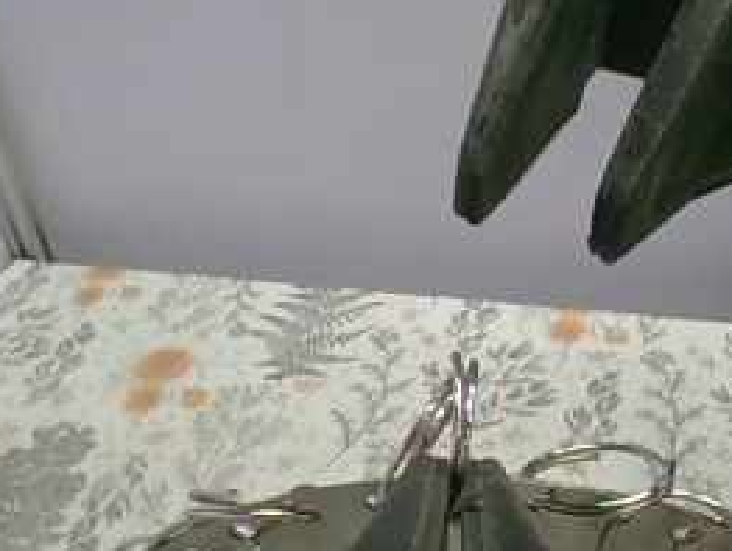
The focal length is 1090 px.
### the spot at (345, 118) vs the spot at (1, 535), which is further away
spot at (345, 118)

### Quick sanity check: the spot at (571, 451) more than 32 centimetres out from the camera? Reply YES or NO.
YES

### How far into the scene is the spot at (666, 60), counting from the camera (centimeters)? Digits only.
16.0

